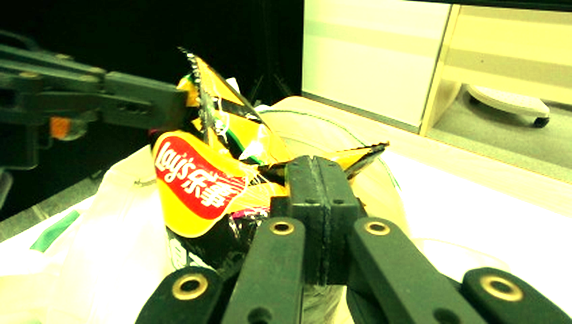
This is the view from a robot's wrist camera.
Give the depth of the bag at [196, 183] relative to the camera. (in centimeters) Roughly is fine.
Roughly 13 cm.
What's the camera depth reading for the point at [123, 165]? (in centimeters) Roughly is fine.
Roughly 26 cm.
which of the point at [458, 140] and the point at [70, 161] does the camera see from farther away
The point at [458, 140].
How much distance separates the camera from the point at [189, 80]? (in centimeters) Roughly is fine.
Roughly 16 cm.
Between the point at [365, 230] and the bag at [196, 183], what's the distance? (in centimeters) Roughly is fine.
Roughly 8 cm.
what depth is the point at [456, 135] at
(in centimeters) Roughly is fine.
Roughly 148 cm.
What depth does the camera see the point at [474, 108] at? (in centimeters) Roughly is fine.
Roughly 168 cm.
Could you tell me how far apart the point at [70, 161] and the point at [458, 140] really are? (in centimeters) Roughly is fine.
Roughly 174 cm.
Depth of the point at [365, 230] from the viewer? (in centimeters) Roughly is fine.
Roughly 7 cm.
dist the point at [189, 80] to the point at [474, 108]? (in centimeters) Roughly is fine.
Roughly 192 cm.
